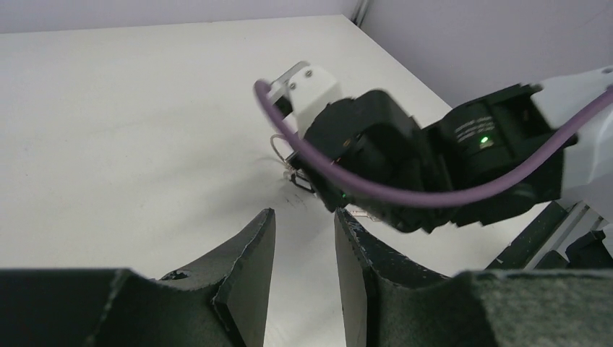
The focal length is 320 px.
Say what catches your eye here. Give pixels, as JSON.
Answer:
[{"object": "purple cable", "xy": [376, 191]}, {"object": "keyring", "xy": [277, 147]}, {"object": "hanging keys", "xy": [300, 182]}]

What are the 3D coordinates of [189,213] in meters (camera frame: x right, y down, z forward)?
(-0.150, 0.046, 0.389)

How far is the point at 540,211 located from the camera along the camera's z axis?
584mm

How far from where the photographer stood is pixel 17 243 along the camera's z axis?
1.042 ft

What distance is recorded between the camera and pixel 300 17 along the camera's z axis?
801mm

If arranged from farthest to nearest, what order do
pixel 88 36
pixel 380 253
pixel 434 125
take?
pixel 88 36
pixel 434 125
pixel 380 253

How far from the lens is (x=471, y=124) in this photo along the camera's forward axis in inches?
8.79

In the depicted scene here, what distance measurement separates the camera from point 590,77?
0.690 feet

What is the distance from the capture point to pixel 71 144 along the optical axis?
404 millimetres

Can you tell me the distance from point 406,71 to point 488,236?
45.0cm

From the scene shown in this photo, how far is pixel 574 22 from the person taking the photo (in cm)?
54.9

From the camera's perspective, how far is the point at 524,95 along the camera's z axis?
0.728 ft

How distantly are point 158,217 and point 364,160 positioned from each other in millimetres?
280

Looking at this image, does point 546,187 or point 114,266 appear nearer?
point 546,187

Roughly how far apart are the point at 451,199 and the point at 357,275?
0.14 metres

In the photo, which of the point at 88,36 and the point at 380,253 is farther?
the point at 88,36

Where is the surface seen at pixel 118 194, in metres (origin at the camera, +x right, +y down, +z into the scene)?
(-0.235, 0.022, 0.380)

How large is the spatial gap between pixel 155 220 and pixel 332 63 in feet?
1.66
